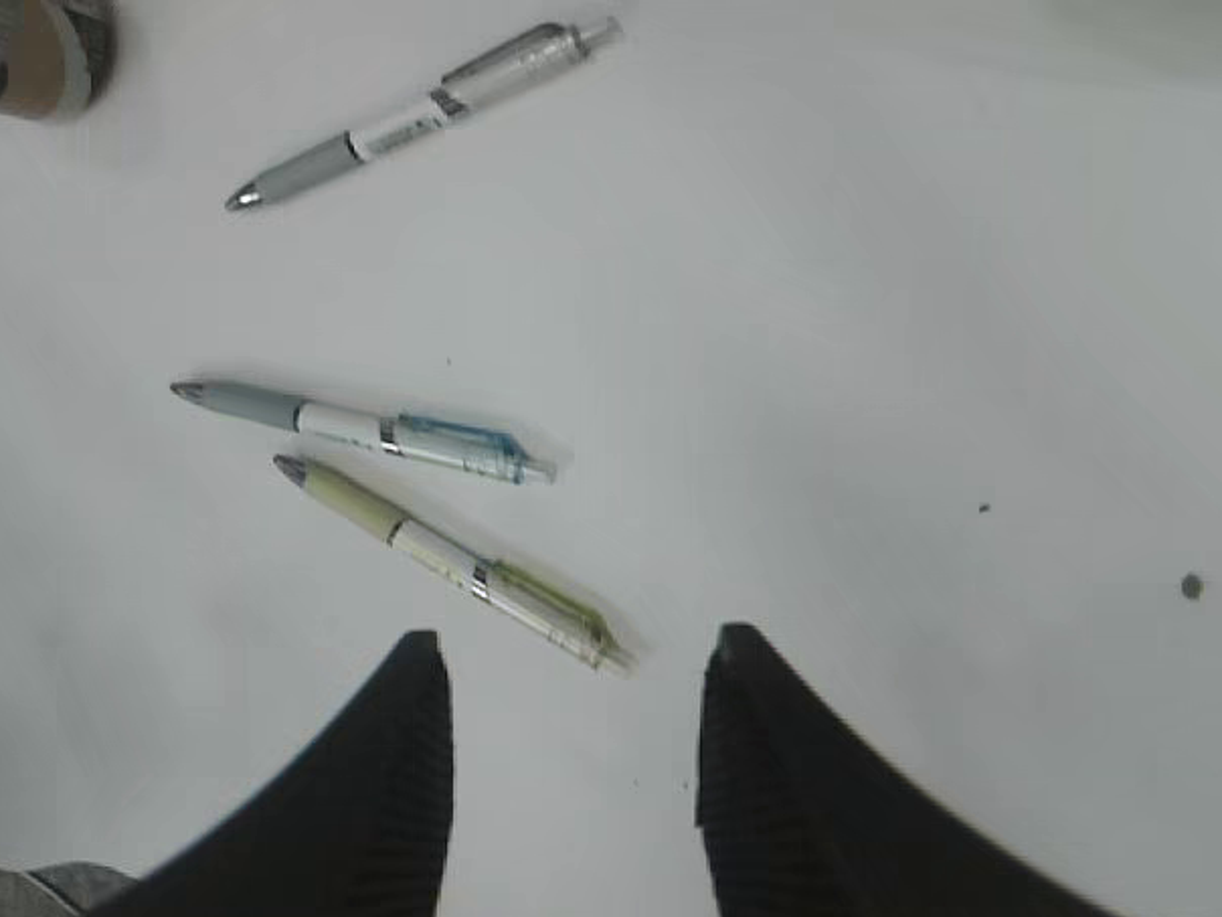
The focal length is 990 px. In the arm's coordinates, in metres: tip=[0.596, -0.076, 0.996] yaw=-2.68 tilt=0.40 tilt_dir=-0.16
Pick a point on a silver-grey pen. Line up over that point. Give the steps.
Silver-grey pen: pixel (545, 51)
Spot straight below the gripper: (765, 406)
Error right in the picture ~ -0.074 m
Error up in the picture ~ 0.109 m
Picture right, in the arm's axes = (cos(yaw), sin(yaw)) = (cos(-2.68), sin(-2.68)) = (-0.895, -0.445)
Picture up, in the arm's axes = (-sin(yaw), cos(yaw)) = (0.445, -0.895)
Move = error right * picture right + error up * picture up = -0.074 * (-0.895, -0.445) + 0.109 * (0.445, -0.895) = (0.115, -0.065) m
Target = tip + move = (0.596, -0.076) + (0.115, -0.065) = (0.711, -0.141) m
Length of the move = sqrt(0.115**2 + (-0.065)**2) = 0.132 m
Lined up before moving (within 0.02 m)? 0.132 >= 0.02, so no
